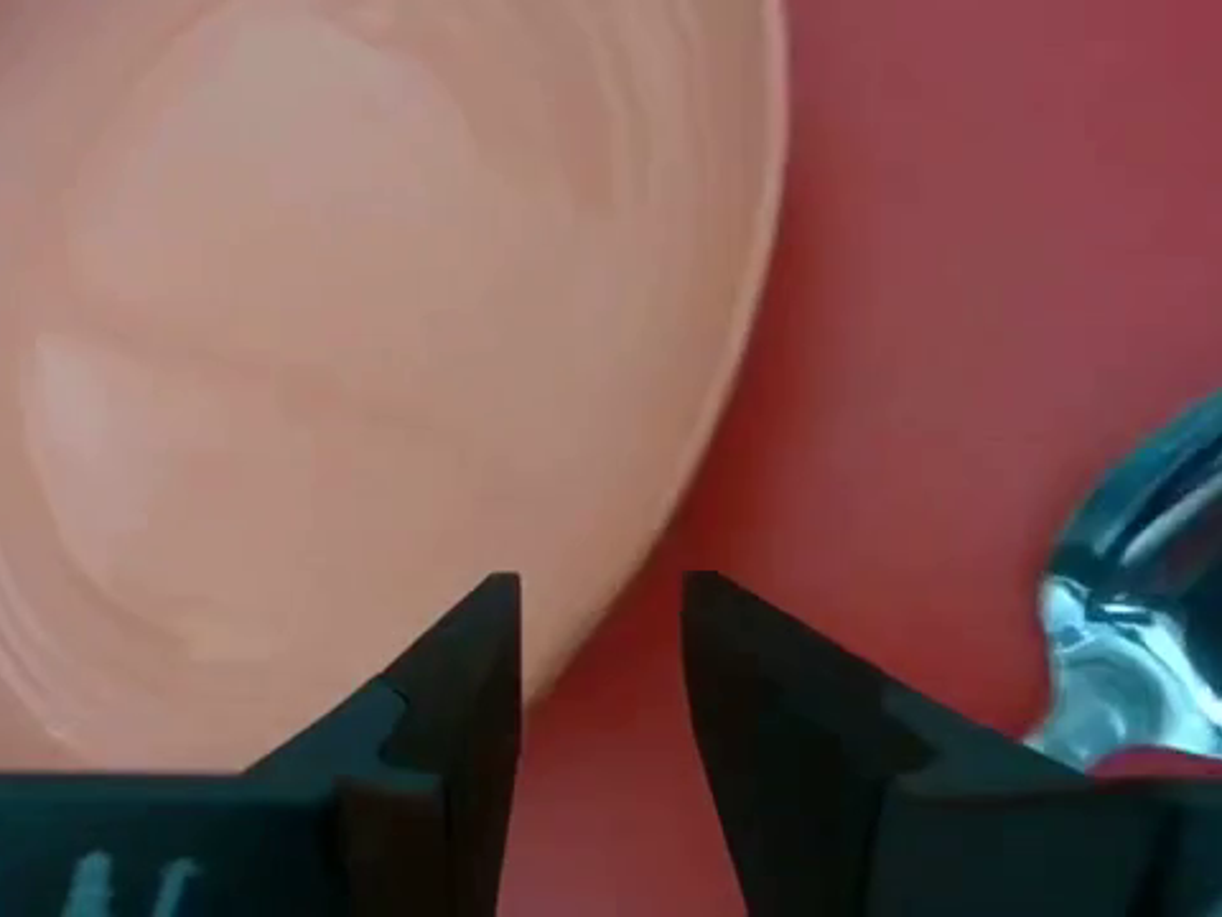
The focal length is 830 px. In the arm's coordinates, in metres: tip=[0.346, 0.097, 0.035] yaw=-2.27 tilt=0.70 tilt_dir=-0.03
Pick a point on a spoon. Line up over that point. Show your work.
Spoon: pixel (1192, 574)
Going straight down, the gripper lands at: (685, 603)
Gap right in the image ~ 0.070 m
Gap up in the image ~ 0.004 m
Image right, in the arm's axes = (cos(yaw), sin(yaw)) = (cos(-2.27), sin(-2.27)) = (-0.644, -0.765)
Image up, in the arm's axes = (-sin(yaw), cos(yaw)) = (0.765, -0.644)
Move = gap right * image right + gap up * image up = 0.070 * (-0.644, -0.765) + 0.004 * (0.765, -0.644) = (-0.042, -0.056) m
Goal = tip + move = (0.346, 0.097) + (-0.042, -0.056) = (0.304, 0.041) m
Distance to move = sqrt((-0.042)**2 + (-0.056)**2) = 0.070 m
Lined up before moving (within 0.02 m)? 0.070 >= 0.02, so no
